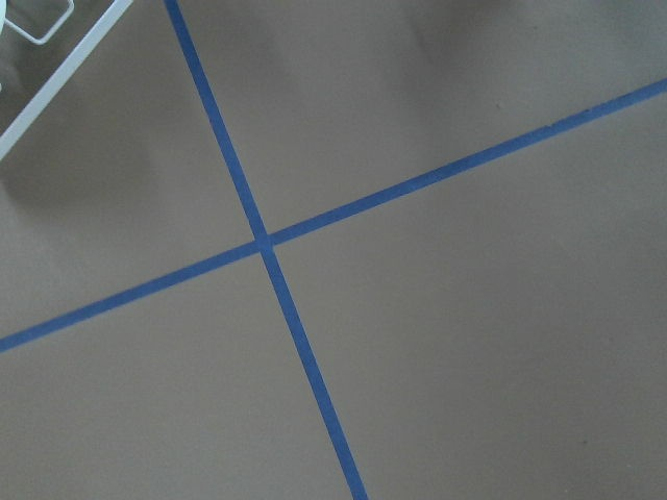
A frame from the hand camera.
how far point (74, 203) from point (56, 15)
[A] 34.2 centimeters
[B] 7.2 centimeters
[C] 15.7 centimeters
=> [C]
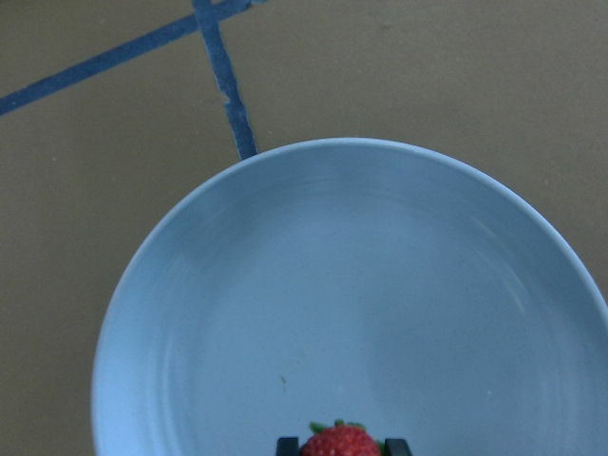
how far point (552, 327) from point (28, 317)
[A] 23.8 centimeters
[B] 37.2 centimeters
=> [A]
